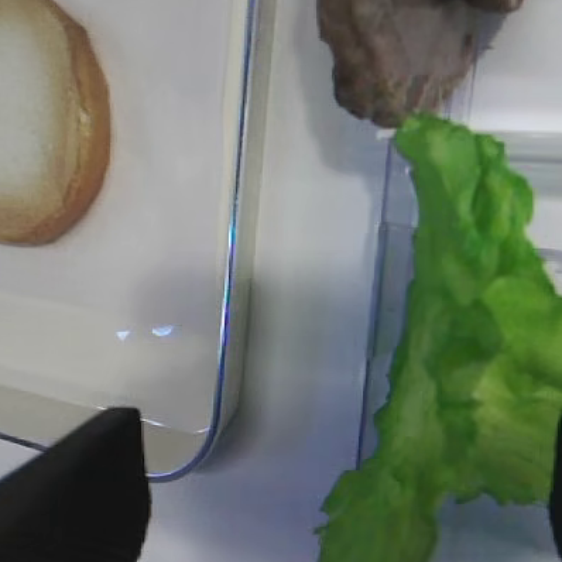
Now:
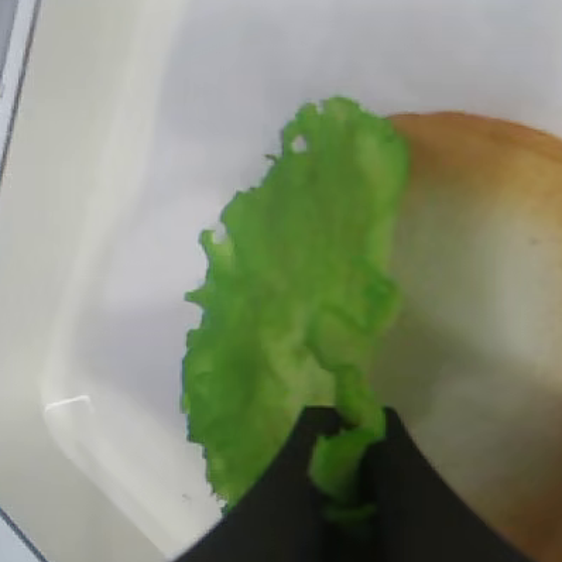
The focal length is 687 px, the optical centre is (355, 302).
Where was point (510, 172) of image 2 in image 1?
out of view
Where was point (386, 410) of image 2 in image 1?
on the gripper
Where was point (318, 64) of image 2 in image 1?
out of view
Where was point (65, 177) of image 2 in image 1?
out of view
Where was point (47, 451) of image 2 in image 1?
out of view
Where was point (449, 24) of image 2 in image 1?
out of view
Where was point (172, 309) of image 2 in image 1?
out of view
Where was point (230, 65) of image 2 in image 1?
out of view
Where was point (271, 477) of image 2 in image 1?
on the gripper
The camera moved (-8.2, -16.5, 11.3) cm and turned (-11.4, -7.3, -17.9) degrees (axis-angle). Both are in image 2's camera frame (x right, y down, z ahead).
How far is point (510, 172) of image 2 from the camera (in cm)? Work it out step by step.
Match in image 1: out of view, so can't triangulate
Depth by eye: about 12.4 cm
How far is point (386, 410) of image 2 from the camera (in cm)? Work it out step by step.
Match in image 1: it moves with the camera, so can't triangulate
Depth by eye: about 11.7 cm
